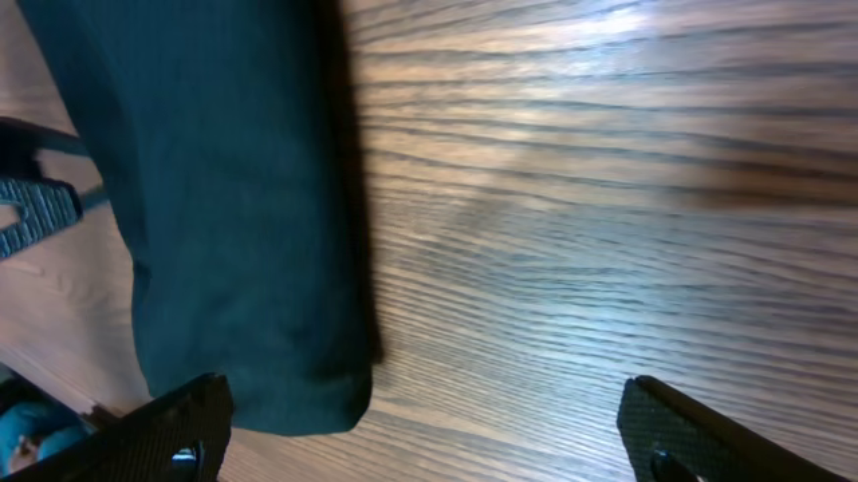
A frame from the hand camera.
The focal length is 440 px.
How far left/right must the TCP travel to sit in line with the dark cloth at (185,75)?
Left: 86 millimetres
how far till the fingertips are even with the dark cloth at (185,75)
93 millimetres
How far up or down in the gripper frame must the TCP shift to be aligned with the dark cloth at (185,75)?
Up: 60 millimetres
